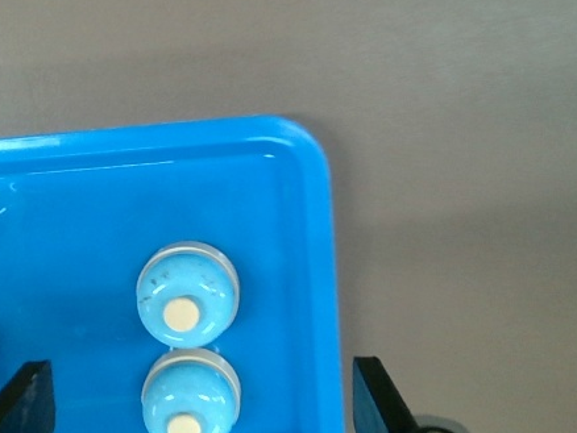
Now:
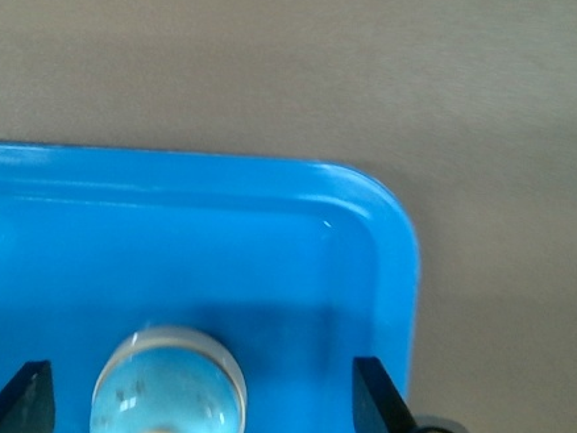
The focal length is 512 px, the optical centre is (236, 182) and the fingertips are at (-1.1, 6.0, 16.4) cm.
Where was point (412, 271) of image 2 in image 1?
[326, 186]
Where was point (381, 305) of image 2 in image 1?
[310, 217]
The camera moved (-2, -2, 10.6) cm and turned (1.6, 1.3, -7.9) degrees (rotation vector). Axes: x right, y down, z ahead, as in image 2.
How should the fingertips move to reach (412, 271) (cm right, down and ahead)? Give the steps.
In image 1: (326, 186)
Lens distortion: small
With the camera's turn undone = (326, 186) rotated by (-1.6, -1.3, 7.9) degrees = (312, 212)
Parallax in x = 312 - 412 = -100 px
Pixels from centre = 312 - 236 = 76 px
Depth = (focal length * move right - pixels from centre * move ahead) / parallax = (512 * (-2) - 76 * 10.6) / (-100) = (-1024 - 805.6) / (-100) = -1829.6 / (-100) = 18.3 cm
Right of the camera = (x - centre x) * depth / focal length = (412 - 236) * 18.3 / 512 = 6.3 cm
Down from the camera = (y - centre y) * depth / focal length = (271 - 182) * 18.3 / 512 = 3.2 cm
Offset = (right, down, depth) - fingertips = (6.3, 3.2, 18.3) - (-1.1, 6.0, 16.4) = (7.4, -2.8, 1.9) cm
Between the fingers? no
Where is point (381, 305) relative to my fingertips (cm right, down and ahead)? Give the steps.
In image 1: (310, 217)
Lens distortion: small
With the camera's turn undone = (310, 217) rotated by (-1.6, -1.3, 7.9) degrees = (292, 240)
Parallax in x = 292 - 381 = -89 px
Pixels from centre = 292 - 236 = 56 px
Depth = (focal length * move right - pixels from centre * move ahead) / parallax = (512 * (-2) - 56 * 10.6) / (-89) = (-1024 - 593.6) / (-89) = -1617.6 / (-89) = 18.2 cm
Right of the camera = (x - centre x) * depth / focal length = (381 - 236) * 18.2 / 512 = 5.2 cm
Down from the camera = (y - centre y) * depth / focal length = (305 - 182) * 18.2 / 512 = 4.4 cm
Offset = (right, down, depth) - fingertips = (5.2, 4.4, 18.2) - (-1.1, 6.0, 16.4) = (6.3, -1.6, 1.8) cm
Between the fingers? no
